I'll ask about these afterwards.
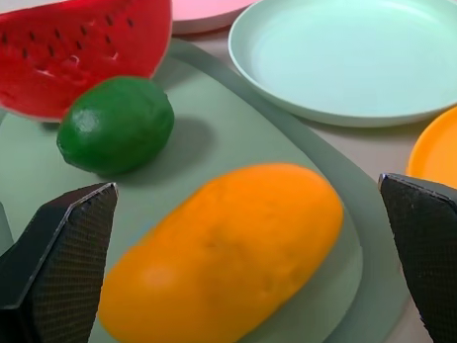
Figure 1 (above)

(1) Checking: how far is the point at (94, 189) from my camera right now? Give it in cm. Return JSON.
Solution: {"value_cm": 8.8}
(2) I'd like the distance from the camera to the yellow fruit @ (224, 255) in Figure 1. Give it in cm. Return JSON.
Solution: {"value_cm": 14.7}
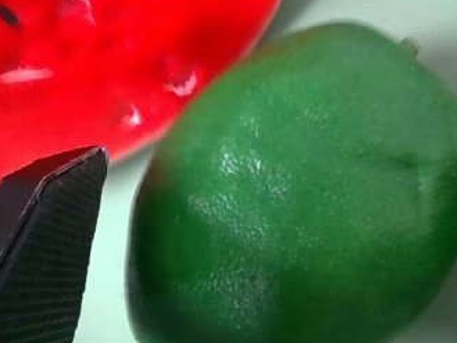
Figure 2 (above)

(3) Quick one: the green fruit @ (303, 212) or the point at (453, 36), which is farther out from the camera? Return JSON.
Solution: {"value": "point at (453, 36)"}
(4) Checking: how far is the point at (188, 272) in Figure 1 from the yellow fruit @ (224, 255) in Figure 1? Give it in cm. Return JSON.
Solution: {"value_cm": 1.5}
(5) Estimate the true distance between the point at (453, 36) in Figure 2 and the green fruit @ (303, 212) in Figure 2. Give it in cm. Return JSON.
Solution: {"value_cm": 5.9}
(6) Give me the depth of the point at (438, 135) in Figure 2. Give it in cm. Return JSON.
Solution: {"value_cm": 8.5}
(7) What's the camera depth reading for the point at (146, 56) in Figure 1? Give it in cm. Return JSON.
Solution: {"value_cm": 27.6}
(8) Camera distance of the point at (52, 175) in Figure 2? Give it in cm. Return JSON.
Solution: {"value_cm": 7.9}
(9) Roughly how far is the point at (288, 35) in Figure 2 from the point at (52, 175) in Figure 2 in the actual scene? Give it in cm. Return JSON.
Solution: {"value_cm": 4.6}
